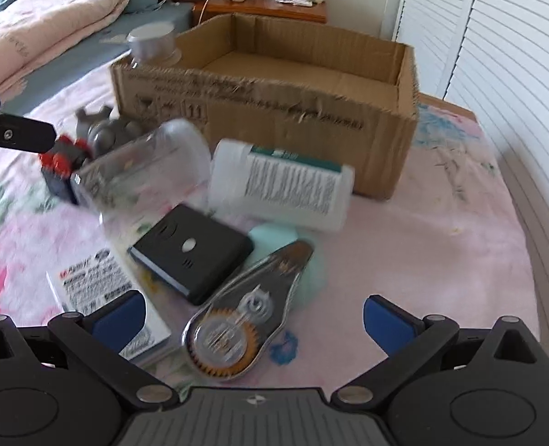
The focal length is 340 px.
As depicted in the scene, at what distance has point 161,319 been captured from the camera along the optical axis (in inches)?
6.69

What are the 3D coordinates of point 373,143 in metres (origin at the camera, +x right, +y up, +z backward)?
(0.069, 0.054, -0.225)

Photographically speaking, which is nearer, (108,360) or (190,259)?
(108,360)

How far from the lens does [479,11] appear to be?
52.2 centimetres

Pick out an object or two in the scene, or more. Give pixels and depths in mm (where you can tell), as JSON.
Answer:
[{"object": "correction tape dispenser", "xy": [245, 315], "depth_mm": 165}, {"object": "clear jar", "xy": [144, 178]}, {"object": "silver-lidded jar", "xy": [153, 41], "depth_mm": 230}, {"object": "cardboard box", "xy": [267, 109], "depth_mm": 234}, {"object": "white labelled card", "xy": [103, 292], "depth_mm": 175}]

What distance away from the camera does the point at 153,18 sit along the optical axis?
3.080 ft

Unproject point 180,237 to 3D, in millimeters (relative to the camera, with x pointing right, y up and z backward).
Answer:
(-56, -9, -200)

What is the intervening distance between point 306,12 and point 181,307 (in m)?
1.15

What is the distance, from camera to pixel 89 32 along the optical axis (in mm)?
808

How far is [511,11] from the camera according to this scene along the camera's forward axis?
404 mm

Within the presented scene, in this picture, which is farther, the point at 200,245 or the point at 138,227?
the point at 138,227

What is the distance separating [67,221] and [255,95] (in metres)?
0.17

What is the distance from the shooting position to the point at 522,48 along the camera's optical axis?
15.56 inches

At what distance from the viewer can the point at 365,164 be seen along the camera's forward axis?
239mm

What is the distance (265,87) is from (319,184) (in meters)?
0.08

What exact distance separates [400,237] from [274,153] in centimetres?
11.2

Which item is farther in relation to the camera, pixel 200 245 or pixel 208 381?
pixel 200 245

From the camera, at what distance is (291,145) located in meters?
0.25
